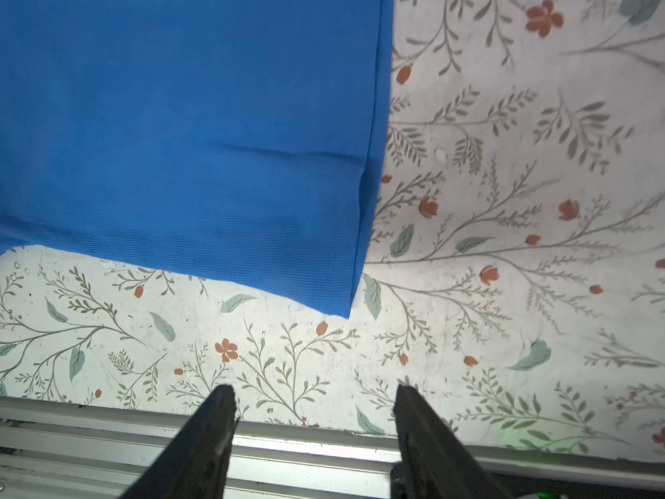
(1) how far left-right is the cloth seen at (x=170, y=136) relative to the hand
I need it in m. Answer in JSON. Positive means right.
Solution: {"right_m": -0.102}
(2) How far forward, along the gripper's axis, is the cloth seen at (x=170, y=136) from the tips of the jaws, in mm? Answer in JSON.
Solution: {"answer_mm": 150}
